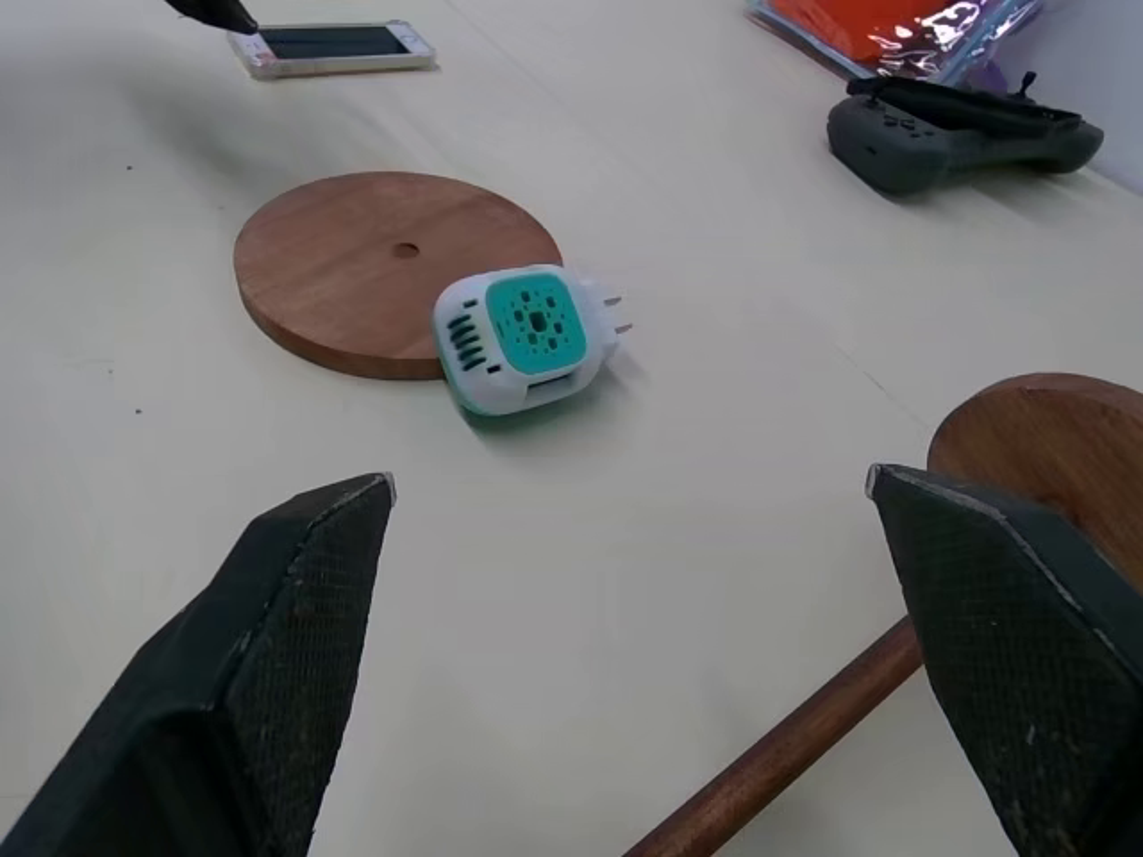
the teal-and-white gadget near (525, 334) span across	6.7 cm
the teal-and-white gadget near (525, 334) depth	24.8 cm
